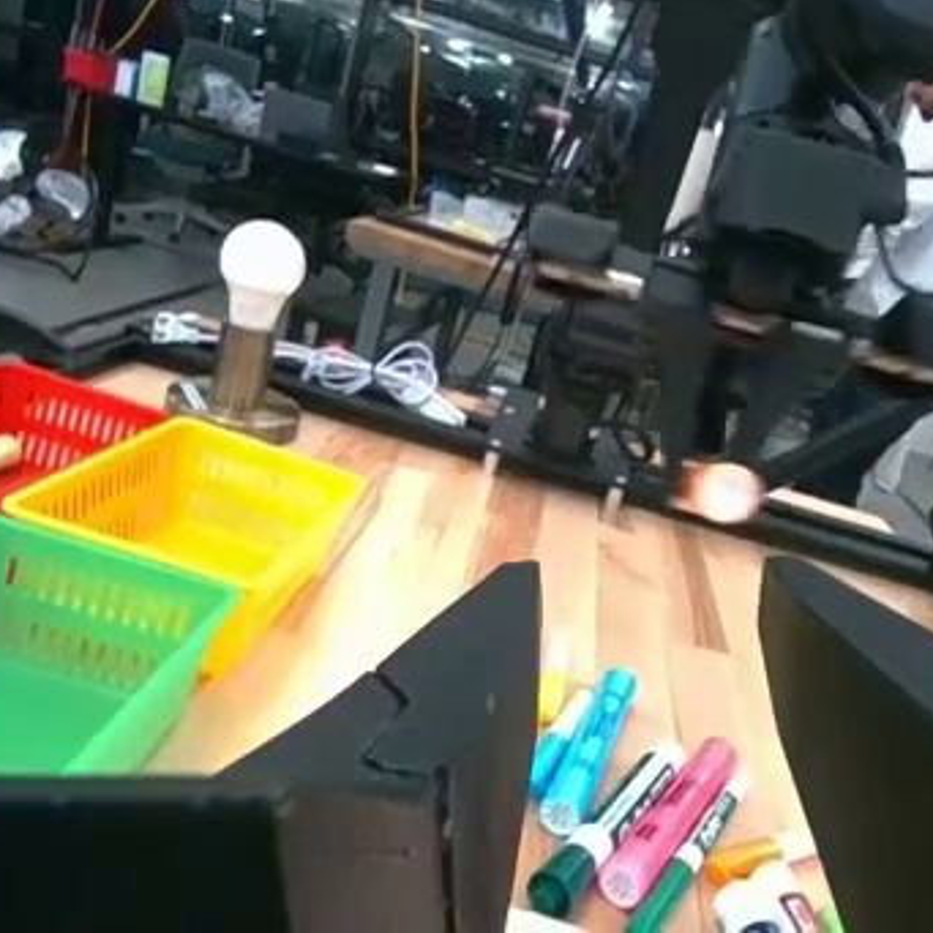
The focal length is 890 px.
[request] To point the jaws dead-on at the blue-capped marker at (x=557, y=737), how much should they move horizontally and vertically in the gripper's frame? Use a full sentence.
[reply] It's 2.1 cm to the left and 20.9 cm down in the gripper's frame.
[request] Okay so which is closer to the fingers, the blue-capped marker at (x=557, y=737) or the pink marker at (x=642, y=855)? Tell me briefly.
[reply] The pink marker sits closer.
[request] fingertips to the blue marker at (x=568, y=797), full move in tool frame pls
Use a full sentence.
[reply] The move is 1.5 cm to the left, 20.1 cm down and 19.4 cm forward.
